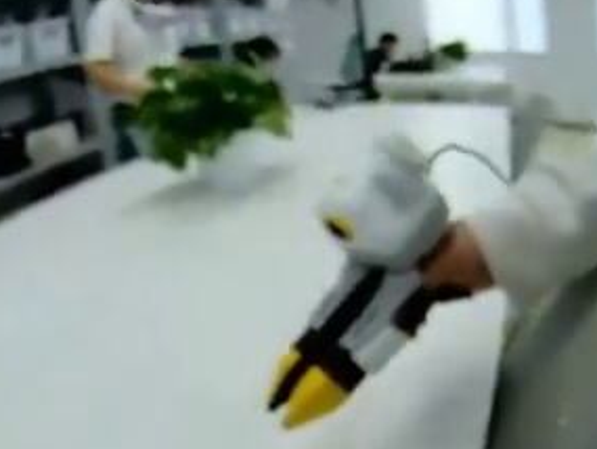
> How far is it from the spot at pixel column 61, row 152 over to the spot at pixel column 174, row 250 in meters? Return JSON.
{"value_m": 2.070}
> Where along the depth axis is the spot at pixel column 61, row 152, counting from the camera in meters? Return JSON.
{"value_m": 2.341}
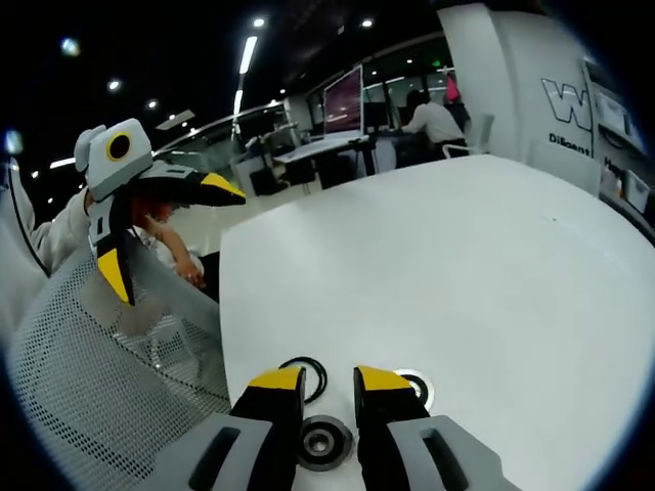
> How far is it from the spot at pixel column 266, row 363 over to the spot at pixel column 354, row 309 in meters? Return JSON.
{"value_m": 0.102}
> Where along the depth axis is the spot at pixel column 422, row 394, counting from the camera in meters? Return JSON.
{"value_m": 0.113}
